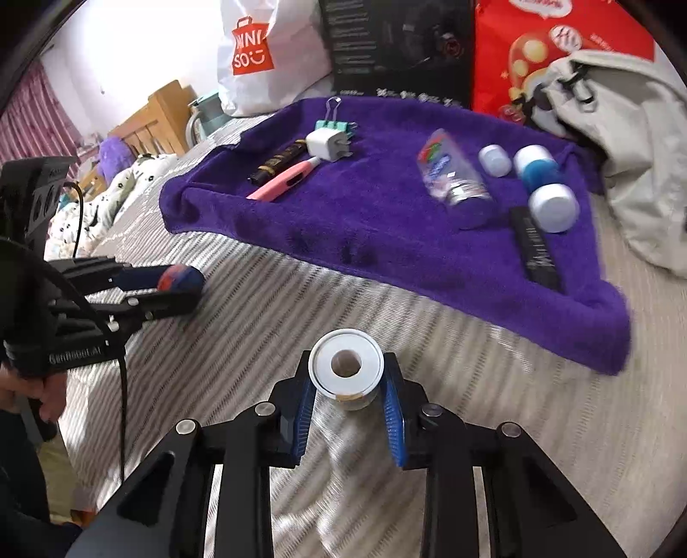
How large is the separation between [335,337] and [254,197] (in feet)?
0.495

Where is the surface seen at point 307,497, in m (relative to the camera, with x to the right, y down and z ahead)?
(-0.020, 0.099, 0.098)

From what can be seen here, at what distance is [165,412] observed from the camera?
0.420 feet

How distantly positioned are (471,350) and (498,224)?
95 millimetres

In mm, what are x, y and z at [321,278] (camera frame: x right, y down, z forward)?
(-17, -8, 166)

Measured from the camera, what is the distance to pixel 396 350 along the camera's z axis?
0.439ft

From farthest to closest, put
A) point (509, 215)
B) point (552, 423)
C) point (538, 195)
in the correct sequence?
point (509, 215) → point (538, 195) → point (552, 423)

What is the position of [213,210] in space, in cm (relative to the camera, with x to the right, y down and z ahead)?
(-11.1, -6.6, 18.8)

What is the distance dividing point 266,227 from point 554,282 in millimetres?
185

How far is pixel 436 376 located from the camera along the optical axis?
12.3 centimetres

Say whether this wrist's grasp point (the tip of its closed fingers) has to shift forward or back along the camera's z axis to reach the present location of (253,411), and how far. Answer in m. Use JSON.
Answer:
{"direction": "back", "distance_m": 0.056}

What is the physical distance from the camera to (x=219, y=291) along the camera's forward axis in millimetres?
174

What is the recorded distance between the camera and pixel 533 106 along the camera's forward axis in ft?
0.612

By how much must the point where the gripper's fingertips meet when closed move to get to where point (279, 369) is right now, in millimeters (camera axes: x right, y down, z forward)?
(-39, 6, 8)

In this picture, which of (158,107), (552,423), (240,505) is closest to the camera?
(240,505)

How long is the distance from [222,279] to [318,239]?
8.5cm

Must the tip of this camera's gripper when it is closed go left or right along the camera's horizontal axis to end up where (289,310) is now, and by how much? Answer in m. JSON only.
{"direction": "left", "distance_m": 0.037}

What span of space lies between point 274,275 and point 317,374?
0.308ft

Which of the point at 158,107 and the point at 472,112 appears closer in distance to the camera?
the point at 472,112

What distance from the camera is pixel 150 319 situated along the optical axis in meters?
0.130

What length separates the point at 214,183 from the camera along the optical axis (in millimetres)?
219

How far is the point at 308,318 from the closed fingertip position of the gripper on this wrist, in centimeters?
3.9

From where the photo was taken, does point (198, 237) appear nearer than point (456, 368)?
No

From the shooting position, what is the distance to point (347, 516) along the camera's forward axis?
3.57 inches

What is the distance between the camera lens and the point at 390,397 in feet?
0.286

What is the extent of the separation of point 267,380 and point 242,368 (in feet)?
0.061

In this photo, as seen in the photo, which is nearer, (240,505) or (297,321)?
(240,505)
